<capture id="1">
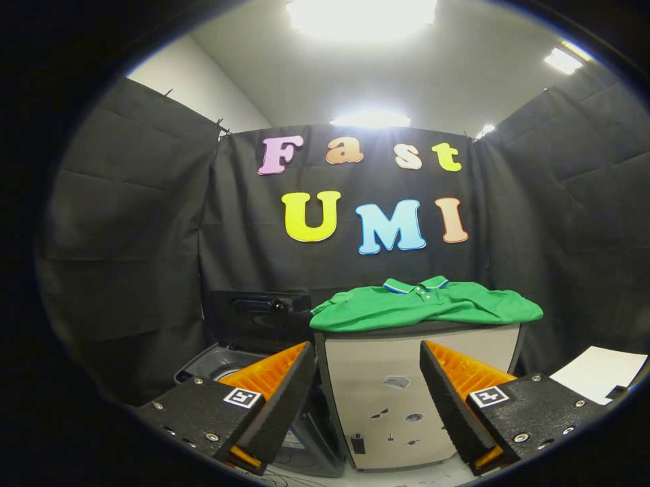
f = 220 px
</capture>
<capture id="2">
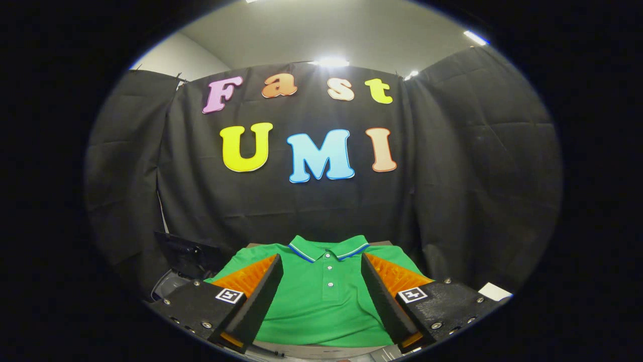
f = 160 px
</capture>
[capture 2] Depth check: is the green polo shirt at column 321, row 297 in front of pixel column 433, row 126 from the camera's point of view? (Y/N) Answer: Y
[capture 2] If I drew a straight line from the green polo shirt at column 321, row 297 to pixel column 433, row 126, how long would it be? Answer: about 103.0 cm
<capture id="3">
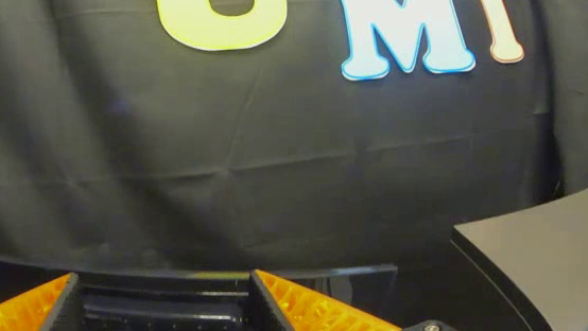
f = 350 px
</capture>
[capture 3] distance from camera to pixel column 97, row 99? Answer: about 57.4 cm
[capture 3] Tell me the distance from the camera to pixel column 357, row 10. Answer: about 73.1 cm
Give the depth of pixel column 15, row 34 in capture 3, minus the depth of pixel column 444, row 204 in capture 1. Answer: -64.7 cm
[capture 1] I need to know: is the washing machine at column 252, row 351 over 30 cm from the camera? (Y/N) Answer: Y
